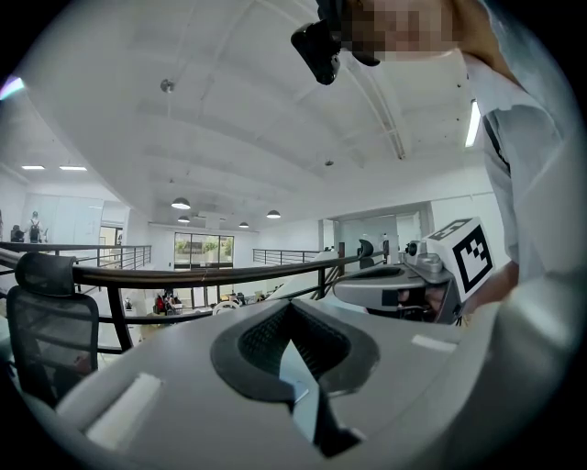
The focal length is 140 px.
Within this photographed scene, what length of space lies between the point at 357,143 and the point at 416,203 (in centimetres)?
246.3

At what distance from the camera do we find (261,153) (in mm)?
3470

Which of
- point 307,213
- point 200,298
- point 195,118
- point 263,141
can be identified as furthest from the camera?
point 200,298

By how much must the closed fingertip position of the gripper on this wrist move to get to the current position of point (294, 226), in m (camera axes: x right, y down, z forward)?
(0.174, -0.365, 5.856)

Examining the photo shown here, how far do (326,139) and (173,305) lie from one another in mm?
8623

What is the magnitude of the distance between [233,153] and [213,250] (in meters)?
4.884

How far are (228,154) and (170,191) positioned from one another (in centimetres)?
319.6

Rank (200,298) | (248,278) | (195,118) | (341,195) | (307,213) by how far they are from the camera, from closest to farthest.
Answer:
(248,278) < (195,118) < (341,195) < (307,213) < (200,298)

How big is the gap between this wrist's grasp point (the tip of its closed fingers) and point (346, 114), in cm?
332.3

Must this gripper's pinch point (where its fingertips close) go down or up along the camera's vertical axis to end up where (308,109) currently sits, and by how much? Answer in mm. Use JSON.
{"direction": "up", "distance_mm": 2425}

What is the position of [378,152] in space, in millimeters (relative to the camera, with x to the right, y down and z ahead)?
(2431, -2239, 3152)

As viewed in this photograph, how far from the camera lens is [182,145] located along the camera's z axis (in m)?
2.620

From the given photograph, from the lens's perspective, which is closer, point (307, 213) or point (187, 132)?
point (187, 132)

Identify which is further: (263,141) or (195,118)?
(263,141)

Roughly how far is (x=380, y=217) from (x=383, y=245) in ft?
7.805

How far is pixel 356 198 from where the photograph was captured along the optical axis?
428.4cm

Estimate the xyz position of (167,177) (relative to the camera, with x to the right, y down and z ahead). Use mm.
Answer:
(-4166, -1892, 3582)

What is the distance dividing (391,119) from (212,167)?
15.054 ft

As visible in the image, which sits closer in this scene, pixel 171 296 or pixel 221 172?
pixel 221 172

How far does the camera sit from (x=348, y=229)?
596.5cm

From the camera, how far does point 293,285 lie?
2.883 metres

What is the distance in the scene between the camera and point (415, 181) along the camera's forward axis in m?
3.017

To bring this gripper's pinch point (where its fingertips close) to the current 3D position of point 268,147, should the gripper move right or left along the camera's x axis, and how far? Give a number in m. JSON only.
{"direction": "left", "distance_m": 0.590}

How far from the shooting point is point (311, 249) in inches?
217.37

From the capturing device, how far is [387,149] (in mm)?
2906

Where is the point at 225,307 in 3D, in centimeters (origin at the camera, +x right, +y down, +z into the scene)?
(-21.2, 23.9, 39.5)

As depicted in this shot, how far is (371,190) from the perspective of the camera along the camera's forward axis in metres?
3.922
